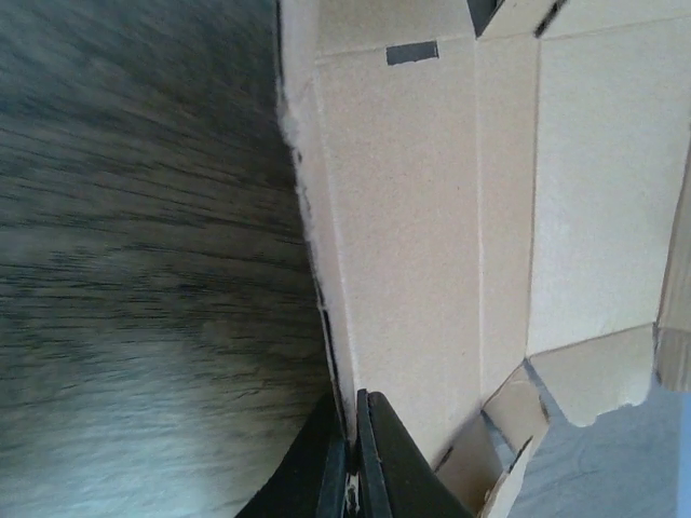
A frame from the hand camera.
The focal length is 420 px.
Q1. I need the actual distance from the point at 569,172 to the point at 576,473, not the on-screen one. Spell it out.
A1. twenty-four centimetres

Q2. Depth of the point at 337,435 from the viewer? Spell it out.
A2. seven centimetres

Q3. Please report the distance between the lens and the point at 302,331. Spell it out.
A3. fifteen centimetres

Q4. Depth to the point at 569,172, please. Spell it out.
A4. twenty-three centimetres

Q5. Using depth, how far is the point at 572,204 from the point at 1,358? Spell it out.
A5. twenty-five centimetres

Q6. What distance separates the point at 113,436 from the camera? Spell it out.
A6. eleven centimetres

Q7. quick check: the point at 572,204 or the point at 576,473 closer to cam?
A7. the point at 572,204

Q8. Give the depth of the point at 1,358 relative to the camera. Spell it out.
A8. nine centimetres

